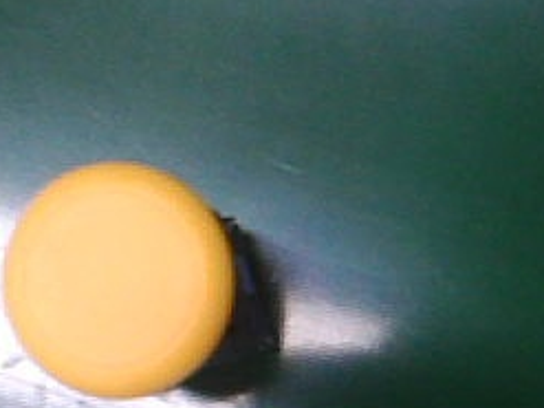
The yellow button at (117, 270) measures 2.8 centimetres across.
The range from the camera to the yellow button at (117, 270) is 12.8 centimetres.
